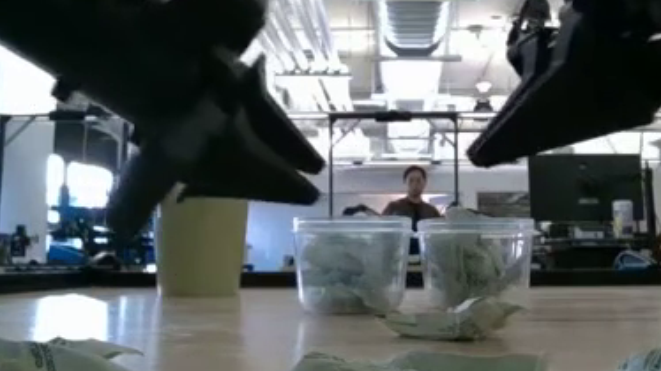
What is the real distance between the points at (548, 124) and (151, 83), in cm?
19.6
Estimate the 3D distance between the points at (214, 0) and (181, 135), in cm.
7.3
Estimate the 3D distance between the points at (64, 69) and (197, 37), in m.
0.068
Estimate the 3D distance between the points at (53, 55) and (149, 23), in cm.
4.9
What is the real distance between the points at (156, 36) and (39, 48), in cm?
5.6
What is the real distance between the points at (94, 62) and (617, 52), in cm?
24.5
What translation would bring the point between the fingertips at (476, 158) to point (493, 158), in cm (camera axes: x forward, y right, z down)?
-1.1, 0.7, 0.1
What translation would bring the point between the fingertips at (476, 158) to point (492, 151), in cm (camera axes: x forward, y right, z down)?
-1.2, 0.6, -0.3
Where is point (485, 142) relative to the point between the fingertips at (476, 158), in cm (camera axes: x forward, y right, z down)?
-1.2, 0.3, -0.7
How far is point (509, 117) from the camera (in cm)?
27.1
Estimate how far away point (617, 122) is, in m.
0.265
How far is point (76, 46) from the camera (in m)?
0.276
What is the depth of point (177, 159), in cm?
23.8
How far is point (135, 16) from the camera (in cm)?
27.6
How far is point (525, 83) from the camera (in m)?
0.300
